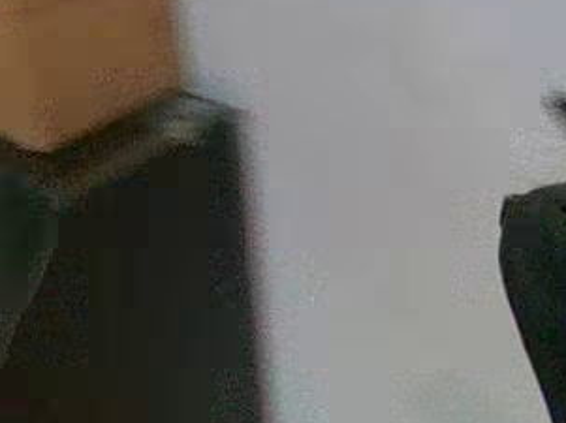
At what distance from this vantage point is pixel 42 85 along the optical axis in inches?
23.63

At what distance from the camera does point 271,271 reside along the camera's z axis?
791mm

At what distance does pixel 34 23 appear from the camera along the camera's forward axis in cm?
57.1

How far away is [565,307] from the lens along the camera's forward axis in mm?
88

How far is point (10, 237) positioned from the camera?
0.09 m

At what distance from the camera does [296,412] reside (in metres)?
0.88
